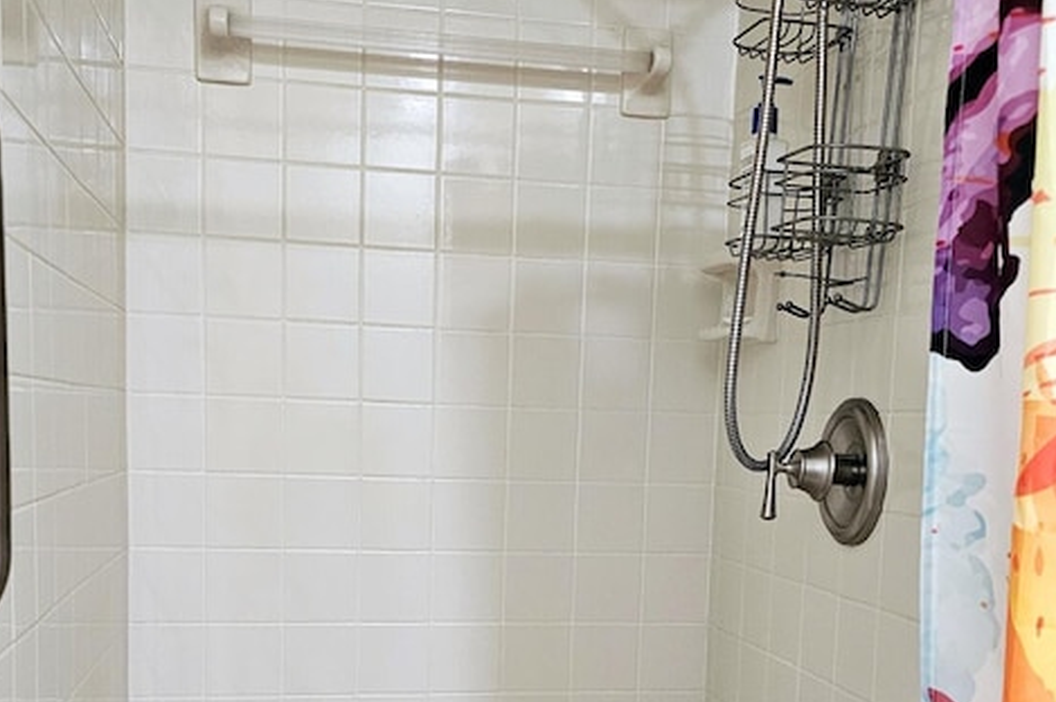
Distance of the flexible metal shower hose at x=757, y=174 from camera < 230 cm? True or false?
True.
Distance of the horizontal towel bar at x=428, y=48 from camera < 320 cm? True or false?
True.
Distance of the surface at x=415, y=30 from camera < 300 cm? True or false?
True.
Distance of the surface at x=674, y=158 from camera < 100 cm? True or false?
False.
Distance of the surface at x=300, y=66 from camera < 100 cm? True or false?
False.
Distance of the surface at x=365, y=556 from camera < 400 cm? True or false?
True.
